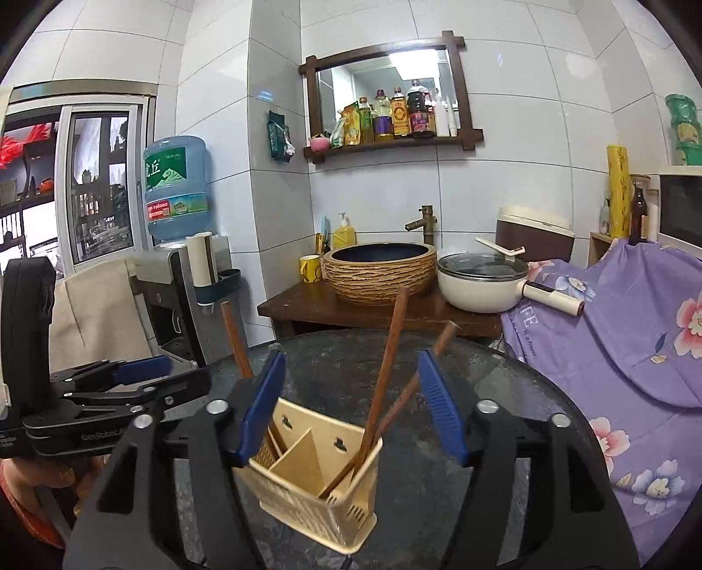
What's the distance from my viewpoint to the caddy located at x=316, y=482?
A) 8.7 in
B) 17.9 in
A)
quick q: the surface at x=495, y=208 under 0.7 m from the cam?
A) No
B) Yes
A)
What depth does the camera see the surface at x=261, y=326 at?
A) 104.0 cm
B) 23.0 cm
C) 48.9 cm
A)
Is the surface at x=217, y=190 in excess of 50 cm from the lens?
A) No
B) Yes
B)
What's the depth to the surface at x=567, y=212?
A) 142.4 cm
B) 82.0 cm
B)
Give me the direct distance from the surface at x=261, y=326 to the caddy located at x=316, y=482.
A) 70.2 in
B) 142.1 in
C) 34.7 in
C)
